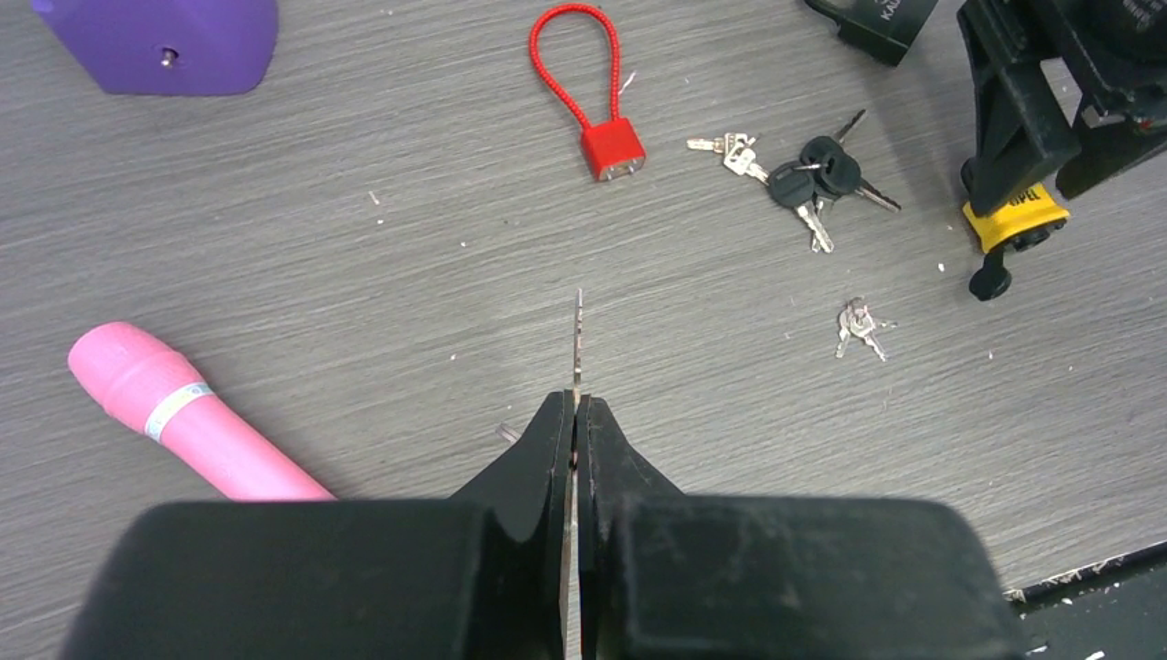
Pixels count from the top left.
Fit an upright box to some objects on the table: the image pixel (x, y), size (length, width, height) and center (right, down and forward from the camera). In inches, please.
1. red cable padlock: [613, 149]; [4.4, 2.2, 0.7]; [0.0, -5.8, 15.5] in
2. black-headed key: [838, 176]; [2.8, 1.5, 0.7]; [6.7, -3.8, 15.1] in

